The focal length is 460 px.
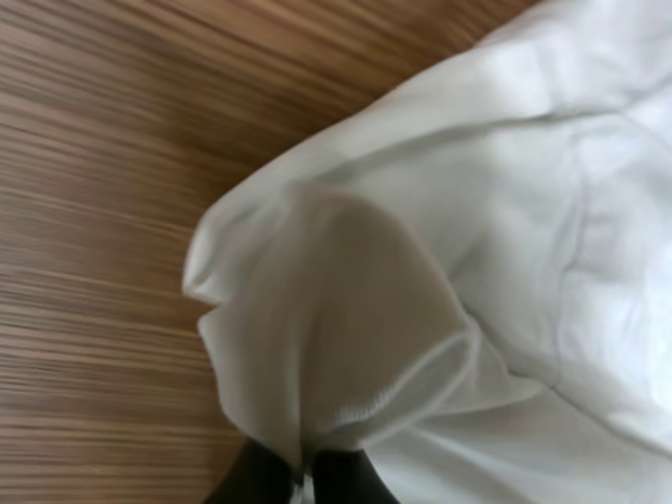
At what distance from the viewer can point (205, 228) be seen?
0.094 meters

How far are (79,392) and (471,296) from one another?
0.324 feet

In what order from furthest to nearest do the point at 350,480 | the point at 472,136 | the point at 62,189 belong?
the point at 472,136, the point at 62,189, the point at 350,480

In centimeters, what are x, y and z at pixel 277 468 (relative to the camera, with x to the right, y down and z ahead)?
(-0.8, 3.0, 6.3)

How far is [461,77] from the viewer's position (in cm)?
9.6

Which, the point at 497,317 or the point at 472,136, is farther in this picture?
the point at 497,317

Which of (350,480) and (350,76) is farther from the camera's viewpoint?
(350,76)

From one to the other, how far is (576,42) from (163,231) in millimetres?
100

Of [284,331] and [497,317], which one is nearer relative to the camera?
[284,331]

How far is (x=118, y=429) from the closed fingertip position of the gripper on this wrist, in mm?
47

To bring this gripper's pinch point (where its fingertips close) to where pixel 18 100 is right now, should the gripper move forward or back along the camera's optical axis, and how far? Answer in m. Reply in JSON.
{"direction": "back", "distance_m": 0.018}

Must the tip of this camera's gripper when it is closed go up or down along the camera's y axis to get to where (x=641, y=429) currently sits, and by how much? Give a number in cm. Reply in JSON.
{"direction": "down", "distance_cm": 3.5}

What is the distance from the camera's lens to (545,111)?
0.110 meters

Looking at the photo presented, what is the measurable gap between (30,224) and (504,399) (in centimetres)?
12.9

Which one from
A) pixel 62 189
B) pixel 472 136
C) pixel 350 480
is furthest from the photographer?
pixel 472 136

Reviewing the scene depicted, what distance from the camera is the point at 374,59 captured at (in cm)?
9.9

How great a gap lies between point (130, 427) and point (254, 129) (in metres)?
0.076

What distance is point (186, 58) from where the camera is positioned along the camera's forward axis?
0.280 feet

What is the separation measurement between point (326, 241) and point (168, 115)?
0.042 m

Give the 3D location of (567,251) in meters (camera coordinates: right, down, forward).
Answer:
(0.065, 0.000, 0.131)

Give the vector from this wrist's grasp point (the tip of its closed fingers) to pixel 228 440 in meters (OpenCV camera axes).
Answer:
(-0.021, 0.015, 0.022)

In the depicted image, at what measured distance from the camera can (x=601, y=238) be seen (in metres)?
0.135

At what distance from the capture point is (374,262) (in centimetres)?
10.8

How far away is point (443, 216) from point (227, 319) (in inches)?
2.22

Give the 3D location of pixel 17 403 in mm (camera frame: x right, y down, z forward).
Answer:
(-69, 33, 94)

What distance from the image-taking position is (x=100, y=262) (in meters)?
0.091

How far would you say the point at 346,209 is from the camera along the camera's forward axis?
0.330 feet
